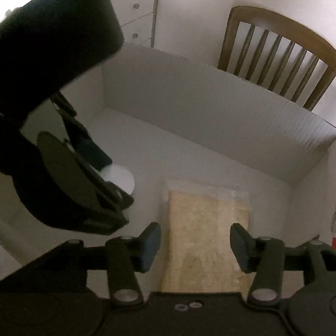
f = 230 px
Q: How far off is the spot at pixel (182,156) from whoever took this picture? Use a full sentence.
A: Looking through the camera, the spot at pixel (182,156) is about 27.2 centimetres away.
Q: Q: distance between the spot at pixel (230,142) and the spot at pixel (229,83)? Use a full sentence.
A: The spot at pixel (229,83) lies at a distance from the spot at pixel (230,142) of about 7.4 centimetres.
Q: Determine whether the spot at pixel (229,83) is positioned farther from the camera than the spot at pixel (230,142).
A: no
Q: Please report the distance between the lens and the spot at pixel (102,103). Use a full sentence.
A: The camera is separated from the spot at pixel (102,103) by 29.6 centimetres.
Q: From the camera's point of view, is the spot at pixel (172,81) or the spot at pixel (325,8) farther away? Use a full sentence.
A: Of the pair the spot at pixel (325,8) and the spot at pixel (172,81), the one farther out is the spot at pixel (325,8).
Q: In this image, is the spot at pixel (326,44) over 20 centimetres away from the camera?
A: yes
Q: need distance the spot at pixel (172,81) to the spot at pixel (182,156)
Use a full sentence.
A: Between the spot at pixel (172,81) and the spot at pixel (182,156), the distance is 8.8 centimetres.
